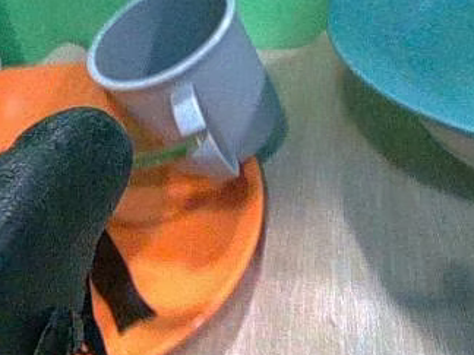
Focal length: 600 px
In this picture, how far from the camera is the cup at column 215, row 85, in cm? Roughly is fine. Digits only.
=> 27
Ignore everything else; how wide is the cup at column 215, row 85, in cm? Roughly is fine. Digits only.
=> 6
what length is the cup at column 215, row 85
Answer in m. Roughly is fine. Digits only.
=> 0.10
